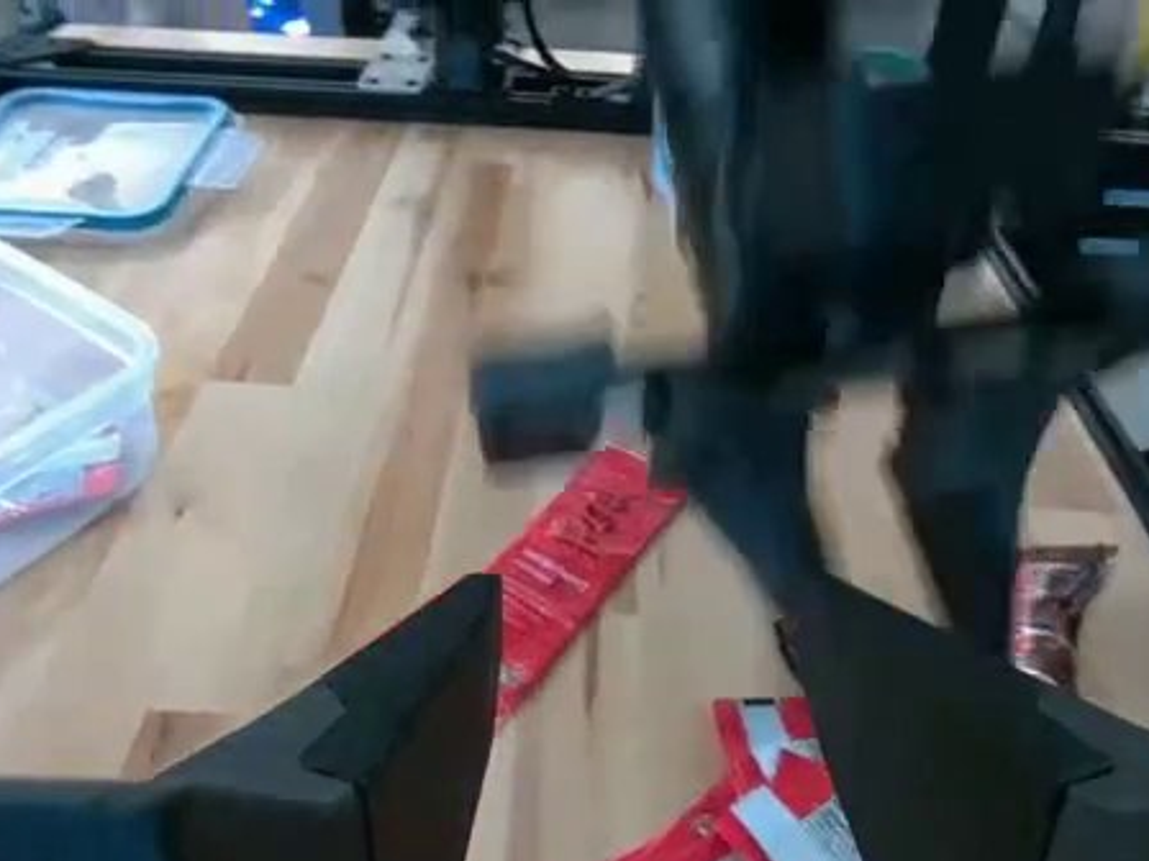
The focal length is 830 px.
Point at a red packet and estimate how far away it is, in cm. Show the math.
Position in the image: (560, 567)
Endpoints: (512, 543), (596, 611)
Size in pixels = √((596 − 512)² + (611 − 543)²) = 108 px
True size ≈ 4.6 cm
Depth = focal length × true size ÷ size in pixels = 830 × 4.6 ÷ 108 = 35.4 cm
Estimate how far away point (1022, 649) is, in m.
0.292
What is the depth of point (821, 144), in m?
0.165
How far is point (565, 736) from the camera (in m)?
0.292
